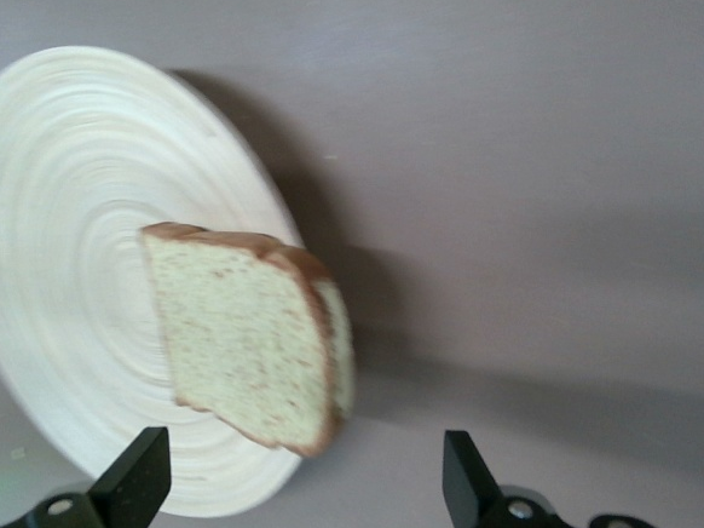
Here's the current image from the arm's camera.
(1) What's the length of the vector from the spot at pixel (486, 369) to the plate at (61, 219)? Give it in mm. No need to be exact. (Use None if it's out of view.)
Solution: Roughly 274 mm
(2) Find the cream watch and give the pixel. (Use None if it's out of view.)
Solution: None
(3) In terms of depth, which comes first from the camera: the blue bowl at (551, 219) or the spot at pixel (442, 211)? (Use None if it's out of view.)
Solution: None
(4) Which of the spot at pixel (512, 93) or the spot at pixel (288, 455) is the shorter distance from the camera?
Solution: The spot at pixel (512, 93)
